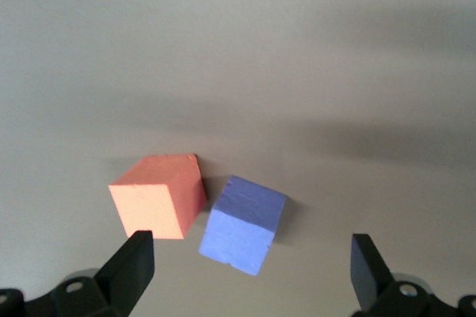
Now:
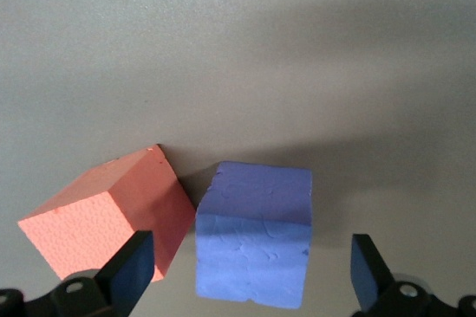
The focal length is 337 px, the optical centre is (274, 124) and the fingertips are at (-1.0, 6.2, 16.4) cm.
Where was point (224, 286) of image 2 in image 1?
[216, 252]
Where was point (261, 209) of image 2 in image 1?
[248, 214]
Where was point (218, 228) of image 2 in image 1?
[222, 219]
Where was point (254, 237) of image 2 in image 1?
[240, 230]
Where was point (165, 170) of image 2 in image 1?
[195, 171]
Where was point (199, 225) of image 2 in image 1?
[212, 215]
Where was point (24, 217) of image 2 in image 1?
[112, 184]
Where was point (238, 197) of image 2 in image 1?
[237, 204]
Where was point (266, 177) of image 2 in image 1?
[257, 194]
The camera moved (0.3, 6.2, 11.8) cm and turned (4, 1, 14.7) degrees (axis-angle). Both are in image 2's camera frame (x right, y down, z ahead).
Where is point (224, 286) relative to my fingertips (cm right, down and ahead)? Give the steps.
Same point in image 1: (216, 252)
Lens distortion: small
Corrected for the turn = (216, 252) rotated by (-4, -1, -14.7) degrees = (247, 292)
Disparity in x = 247 - 224 = 23 px
Pixels from centre = 247 - 274 = -27 px
Depth = (focal length * move right - pixels from centre * move ahead) / disparity = (337 * 0.3 - (-27) * 11.8) / 23 = (101.1 - (-318.6)) / 23 = 419.7 / 23 = 18.2 cm
Right of the camera = (x - centre x) * depth / focal length = (224 - 274) * 18.2 / 337 = -2.7 cm
Down from the camera = (y - centre y) * depth / focal length = (286 - 124) * 18.2 / 337 = 8.7 cm
From the fingertips = (right, down, depth) - fingertips = (-2.7, 8.7, 18.2) - (-1.0, 6.2, 16.4) = (-1.7, 2.5, 1.8) cm
Between the fingers? no
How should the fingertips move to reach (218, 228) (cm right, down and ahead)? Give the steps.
Same point in image 1: (222, 219)
Lens distortion: small, but there's too little parallax to triangulate reliably
Depth by eye ≈ 17.4 cm
Right of the camera = (x - centre x) * depth / focal length = (218 - 274) * 17.4 / 337 = -2.9 cm
Down from the camera = (y - centre y) * depth / focal length = (228 - 124) * 17.4 / 337 = 5.4 cm
From the fingertips = (right, down, depth) - fingertips = (-2.9, 5.4, 17.4) - (-1.0, 6.2, 16.4) = (-1.9, -0.8, 1.0) cm
Between the fingers? maybe
